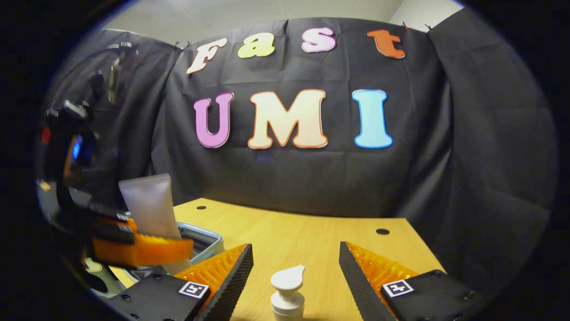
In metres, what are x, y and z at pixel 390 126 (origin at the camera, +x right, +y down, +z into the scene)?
(0.462, -0.177, 0.654)

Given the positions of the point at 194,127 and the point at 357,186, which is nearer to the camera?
the point at 357,186

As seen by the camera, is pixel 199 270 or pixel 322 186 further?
pixel 322 186

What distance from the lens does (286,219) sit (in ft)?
2.385

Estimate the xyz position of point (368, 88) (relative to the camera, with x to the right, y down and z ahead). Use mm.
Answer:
(384, -395, 691)

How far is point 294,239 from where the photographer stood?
1.810 feet

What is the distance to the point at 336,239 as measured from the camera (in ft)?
1.763

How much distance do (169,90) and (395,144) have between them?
1.486m

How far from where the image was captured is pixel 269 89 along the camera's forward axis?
81.9 cm

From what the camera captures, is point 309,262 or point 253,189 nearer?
point 309,262

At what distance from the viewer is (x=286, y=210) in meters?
0.809

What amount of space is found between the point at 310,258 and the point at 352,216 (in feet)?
1.231

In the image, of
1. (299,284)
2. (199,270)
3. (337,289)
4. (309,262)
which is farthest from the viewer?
(309,262)

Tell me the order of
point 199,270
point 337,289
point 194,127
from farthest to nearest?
point 194,127
point 337,289
point 199,270

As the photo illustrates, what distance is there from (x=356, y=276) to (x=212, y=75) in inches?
47.09

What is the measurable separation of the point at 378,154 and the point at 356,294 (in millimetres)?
711

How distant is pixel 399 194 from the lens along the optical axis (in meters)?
0.654

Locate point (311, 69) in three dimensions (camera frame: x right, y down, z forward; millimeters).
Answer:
(124, -525, 771)

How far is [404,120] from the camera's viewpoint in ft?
2.070

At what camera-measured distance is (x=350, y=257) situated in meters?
0.113

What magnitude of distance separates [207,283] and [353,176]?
28.60 inches

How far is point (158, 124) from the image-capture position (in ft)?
3.199

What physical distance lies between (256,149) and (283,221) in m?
0.399
